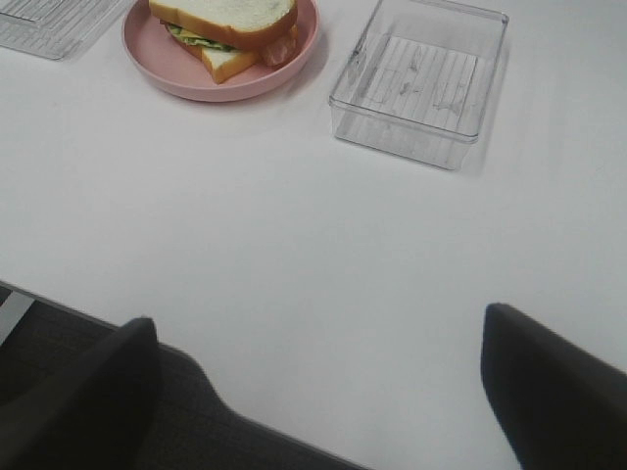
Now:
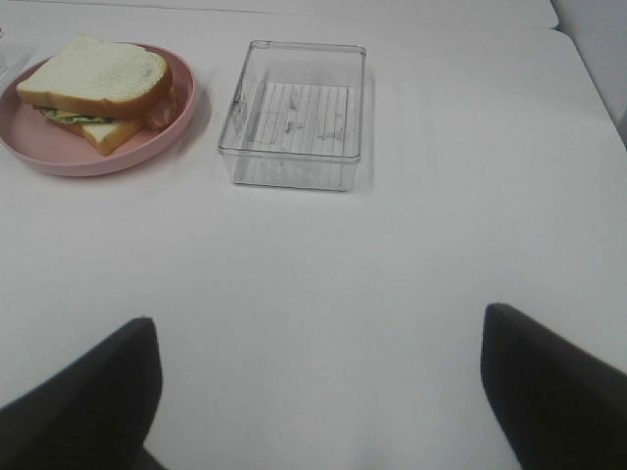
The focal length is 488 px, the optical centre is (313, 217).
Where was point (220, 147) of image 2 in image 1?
[331, 97]
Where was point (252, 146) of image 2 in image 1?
[361, 102]
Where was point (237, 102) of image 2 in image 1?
[357, 52]
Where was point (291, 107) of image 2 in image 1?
[411, 67]
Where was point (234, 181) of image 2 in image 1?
[336, 135]
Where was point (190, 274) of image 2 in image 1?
[275, 220]
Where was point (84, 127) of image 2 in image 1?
[204, 51]
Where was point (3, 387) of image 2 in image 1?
[90, 283]
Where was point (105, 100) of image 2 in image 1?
[228, 27]
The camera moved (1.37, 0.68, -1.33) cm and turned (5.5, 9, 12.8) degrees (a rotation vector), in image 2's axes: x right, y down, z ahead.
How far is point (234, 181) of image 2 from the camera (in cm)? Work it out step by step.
Same point in image 1: (336, 135)
Lens distortion: small
Without the rotation = (336, 135) rotated by (-5.5, -9, -12.8) degrees = (246, 187)
Shift in x = 246 - 234 = 12 px
Pixels from centre = 246 - 313 = -67 px
Depth = (focal length * move right - pixels from centre * move ahead) / shift = (488 * 1.37 - (-67) * (-1.33)) / 12 = (668.56 - 89.11) / 12 = 579.45 / 12 = 48.3 cm
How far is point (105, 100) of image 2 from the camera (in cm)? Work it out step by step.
Same point in image 1: (228, 27)
Lens distortion: small
Without the rotation = (228, 27) rotated by (-5.5, -9, -12.8) degrees = (114, 104)
Shift in x = 114 - 105 = 9 px, too small to triangulate
Estimated depth: about 47.8 cm
